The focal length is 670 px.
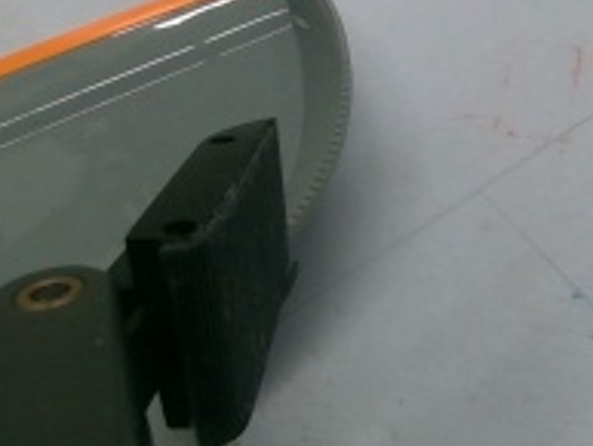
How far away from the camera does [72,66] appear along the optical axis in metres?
0.246

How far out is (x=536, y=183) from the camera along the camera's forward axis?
187 mm

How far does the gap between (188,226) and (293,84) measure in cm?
14.7

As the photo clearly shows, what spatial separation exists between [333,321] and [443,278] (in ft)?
0.104

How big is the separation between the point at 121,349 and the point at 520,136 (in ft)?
0.513

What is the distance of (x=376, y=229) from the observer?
0.190 meters

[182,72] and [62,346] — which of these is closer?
[62,346]

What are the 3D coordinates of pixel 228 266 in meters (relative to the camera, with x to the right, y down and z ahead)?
(-0.008, 0.005, 0.087)

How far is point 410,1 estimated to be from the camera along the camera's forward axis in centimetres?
24.0

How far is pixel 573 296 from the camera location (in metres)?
0.166

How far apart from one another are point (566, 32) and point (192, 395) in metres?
0.189

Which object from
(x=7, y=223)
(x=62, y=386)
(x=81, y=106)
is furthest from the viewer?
(x=81, y=106)

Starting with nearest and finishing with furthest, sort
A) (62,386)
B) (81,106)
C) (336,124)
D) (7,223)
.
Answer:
1. (62,386)
2. (336,124)
3. (7,223)
4. (81,106)

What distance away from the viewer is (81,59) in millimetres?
247

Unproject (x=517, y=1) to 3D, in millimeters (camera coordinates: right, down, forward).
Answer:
(79, -80, 230)

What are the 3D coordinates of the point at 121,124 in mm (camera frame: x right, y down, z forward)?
(-54, -31, 230)

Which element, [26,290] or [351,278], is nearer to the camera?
[26,290]

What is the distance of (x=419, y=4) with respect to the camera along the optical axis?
0.238 m

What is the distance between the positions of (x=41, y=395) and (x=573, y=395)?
0.126m

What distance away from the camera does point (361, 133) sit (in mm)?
210

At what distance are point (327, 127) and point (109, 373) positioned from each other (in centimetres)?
12.3

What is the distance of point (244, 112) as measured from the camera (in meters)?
0.223

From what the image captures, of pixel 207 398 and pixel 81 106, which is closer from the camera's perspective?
pixel 207 398
